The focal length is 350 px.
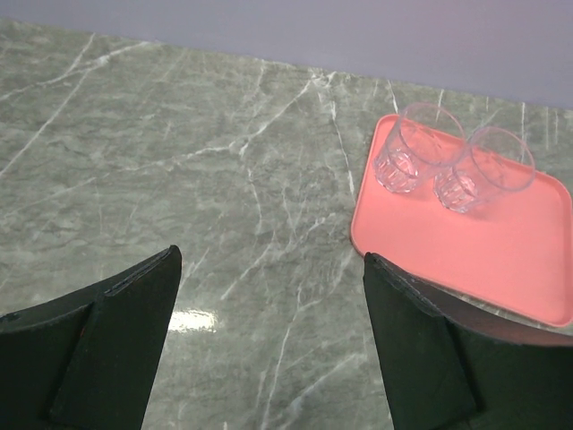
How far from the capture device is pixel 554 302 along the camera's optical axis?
0.444 m

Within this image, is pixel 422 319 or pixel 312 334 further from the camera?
pixel 312 334

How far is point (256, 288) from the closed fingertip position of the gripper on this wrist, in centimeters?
24.2

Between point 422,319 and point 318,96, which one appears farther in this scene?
point 318,96

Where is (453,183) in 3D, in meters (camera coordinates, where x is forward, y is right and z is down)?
(0.444, 0.214, -0.043)

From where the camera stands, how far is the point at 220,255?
38.7 centimetres

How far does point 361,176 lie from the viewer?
459mm

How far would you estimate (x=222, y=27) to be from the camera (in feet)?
1.490

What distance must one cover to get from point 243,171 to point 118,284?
0.336m

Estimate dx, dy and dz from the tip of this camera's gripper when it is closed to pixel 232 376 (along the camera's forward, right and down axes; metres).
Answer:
(0.197, -0.047, 0.141)

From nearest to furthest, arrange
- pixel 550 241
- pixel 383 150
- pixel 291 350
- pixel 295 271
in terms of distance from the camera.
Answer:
pixel 291 350 → pixel 295 271 → pixel 383 150 → pixel 550 241

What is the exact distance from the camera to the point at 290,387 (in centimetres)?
35.3

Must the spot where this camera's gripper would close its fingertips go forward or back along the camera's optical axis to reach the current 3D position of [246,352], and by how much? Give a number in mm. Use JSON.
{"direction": "forward", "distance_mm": 208}

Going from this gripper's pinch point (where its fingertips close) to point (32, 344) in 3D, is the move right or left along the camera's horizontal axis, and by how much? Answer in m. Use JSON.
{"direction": "left", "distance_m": 0.041}

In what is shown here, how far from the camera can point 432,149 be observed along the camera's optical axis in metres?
0.483

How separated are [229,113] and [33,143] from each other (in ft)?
0.746

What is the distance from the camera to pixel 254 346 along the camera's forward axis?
1.184 feet

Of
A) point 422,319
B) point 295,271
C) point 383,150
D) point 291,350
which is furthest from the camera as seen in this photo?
point 383,150

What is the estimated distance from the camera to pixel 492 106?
557 mm

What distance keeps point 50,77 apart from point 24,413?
0.478 metres

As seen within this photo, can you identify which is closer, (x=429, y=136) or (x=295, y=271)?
(x=295, y=271)

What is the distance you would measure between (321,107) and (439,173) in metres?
0.180

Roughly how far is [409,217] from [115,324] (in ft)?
1.346

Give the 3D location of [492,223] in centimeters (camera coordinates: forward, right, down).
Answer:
(47.0, 28.1, 0.8)

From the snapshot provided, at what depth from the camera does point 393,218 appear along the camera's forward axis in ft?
1.456

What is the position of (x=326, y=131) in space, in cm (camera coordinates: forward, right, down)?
(47.5, 5.6, -11.6)

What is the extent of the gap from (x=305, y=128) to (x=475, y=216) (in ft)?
0.845
